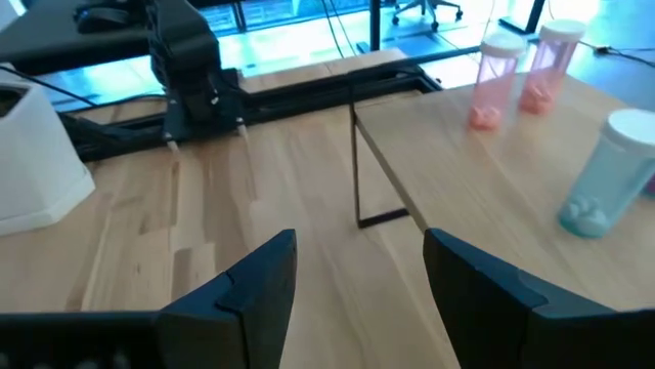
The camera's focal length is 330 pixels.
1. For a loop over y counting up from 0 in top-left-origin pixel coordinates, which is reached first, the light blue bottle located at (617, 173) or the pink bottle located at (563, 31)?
The pink bottle.
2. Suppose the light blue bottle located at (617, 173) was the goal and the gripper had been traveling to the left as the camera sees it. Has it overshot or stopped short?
Overshot.
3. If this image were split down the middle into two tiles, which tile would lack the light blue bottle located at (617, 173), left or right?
Left.
